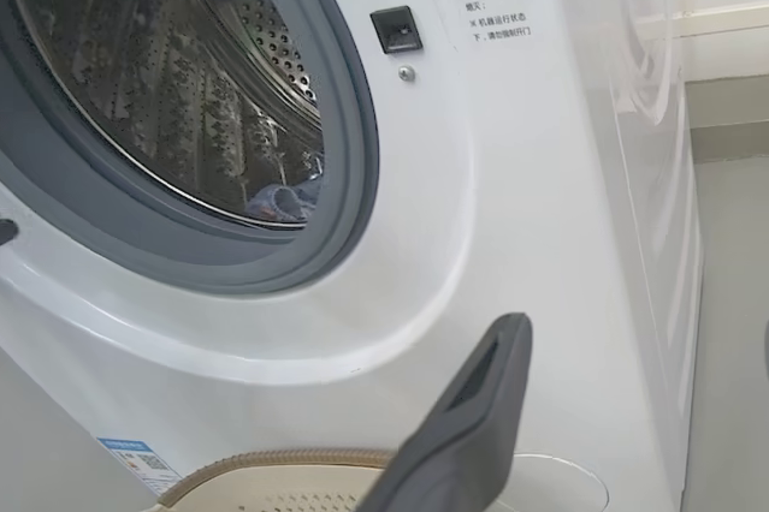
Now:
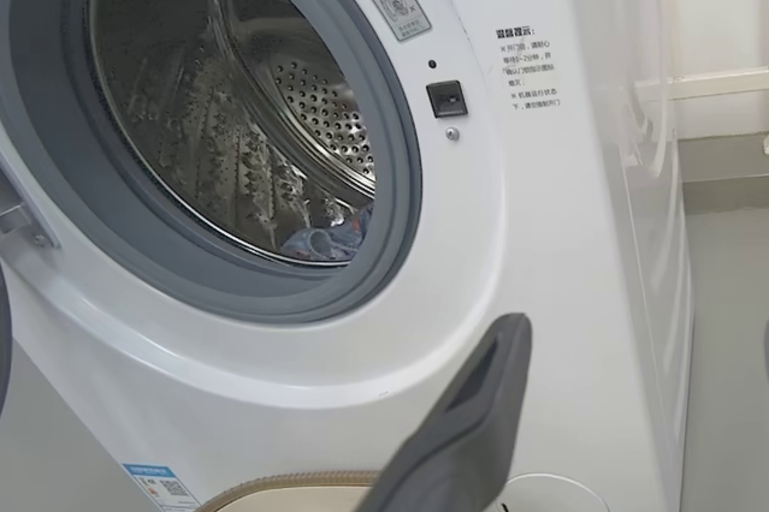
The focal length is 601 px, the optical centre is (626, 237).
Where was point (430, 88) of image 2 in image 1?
[375, 16]
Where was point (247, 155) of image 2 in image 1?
[214, 104]
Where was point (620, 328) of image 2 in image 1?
[614, 300]
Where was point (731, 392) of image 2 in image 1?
[742, 355]
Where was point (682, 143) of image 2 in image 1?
[690, 85]
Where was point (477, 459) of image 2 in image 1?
on the gripper
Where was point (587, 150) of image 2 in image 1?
[567, 91]
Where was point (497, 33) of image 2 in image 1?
out of view
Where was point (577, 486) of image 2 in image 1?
[573, 465]
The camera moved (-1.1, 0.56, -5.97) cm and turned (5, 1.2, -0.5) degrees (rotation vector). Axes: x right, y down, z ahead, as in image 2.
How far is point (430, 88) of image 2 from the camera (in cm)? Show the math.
Match in image 1: (375, 16)
Lens distortion: small
With the camera's turn undone = (375, 16) rotated by (-5, -1.2, 0.5) degrees = (369, 70)
Parallax in x = 369 - 430 = -61 px
Pixels from centre = 369 - 626 = -257 px
Depth = (focal length * move right - pixels from centre * move ahead) / parallax = (601 * (-1.1) - (-257) * (-5.97)) / (-61) = (-661.1 - 1534.29) / (-61) = -2195.39 / (-61) = 36.0 cm
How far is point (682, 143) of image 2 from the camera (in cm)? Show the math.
Match in image 1: (690, 85)
Lens distortion: small
With the camera's turn undone = (690, 85) rotated by (-5, -1.2, 0.5) degrees = (677, 140)
Parallax in x = 677 - 682 = -5 px, too small to triangulate
Estimated depth ≈ 129.1 cm
